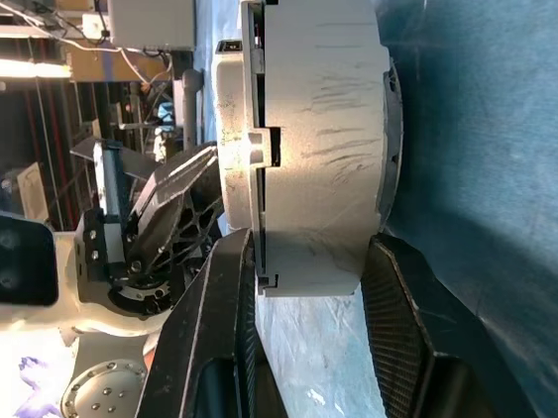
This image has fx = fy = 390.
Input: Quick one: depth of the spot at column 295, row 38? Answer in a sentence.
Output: The camera is 8.4 centimetres from the spot at column 295, row 38.
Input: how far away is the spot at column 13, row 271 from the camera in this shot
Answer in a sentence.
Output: The depth is 14.6 centimetres.
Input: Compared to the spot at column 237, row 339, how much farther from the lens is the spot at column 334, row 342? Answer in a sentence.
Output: That's about 11.3 centimetres.
